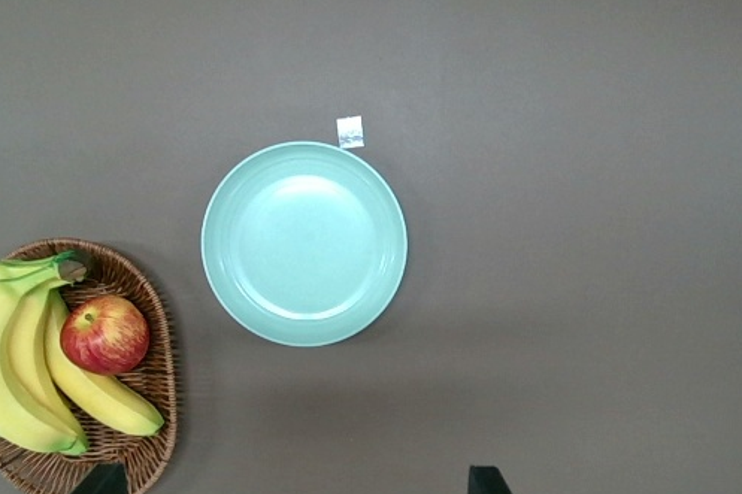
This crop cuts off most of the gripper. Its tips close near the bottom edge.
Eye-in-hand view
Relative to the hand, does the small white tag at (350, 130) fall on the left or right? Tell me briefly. Right, no doubt.
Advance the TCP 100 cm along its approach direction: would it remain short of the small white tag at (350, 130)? no
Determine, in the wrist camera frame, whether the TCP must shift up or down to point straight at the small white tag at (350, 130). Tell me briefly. It's up.
